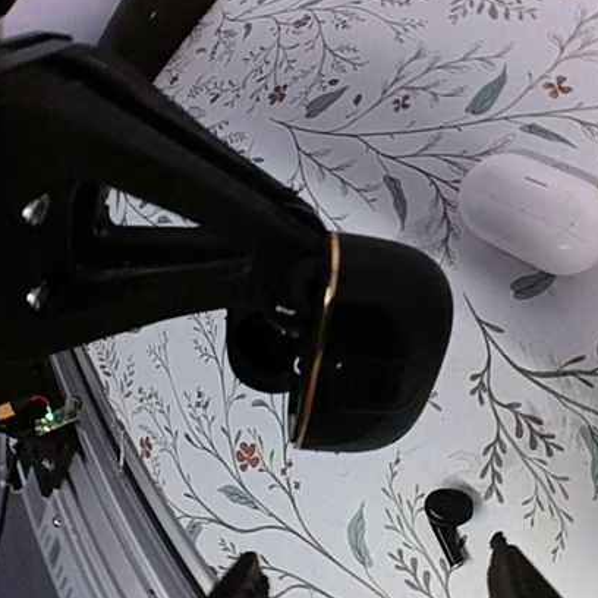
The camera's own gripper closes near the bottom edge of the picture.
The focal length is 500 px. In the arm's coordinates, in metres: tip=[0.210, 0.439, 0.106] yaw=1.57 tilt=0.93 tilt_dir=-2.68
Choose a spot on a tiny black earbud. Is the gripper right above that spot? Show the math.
Tiny black earbud: pixel (449, 509)
Where the gripper would land: (509, 531)
Error right in the image ~ -0.021 m
Error up in the image ~ 0.010 m
Image right, in the arm's axes = (cos(yaw), sin(yaw)) = (cos(1.57), sin(1.57)) = (0.001, 1.000)
Image up, in the arm's axes = (-sin(yaw), cos(yaw)) = (-1.000, 0.001)
Move = error right * image right + error up * image up = -0.021 * (0.001, 1.000) + 0.010 * (-1.000, 0.001) = (-0.010, -0.021) m
New position = tip + move = (0.210, 0.439) + (-0.010, -0.021) = (0.200, 0.418) m
Length of the move = sqrt((-0.010)**2 + (-0.021)**2) = 0.023 m
Lined up (within 0.02 m)? 0.023 >= 0.02, so no
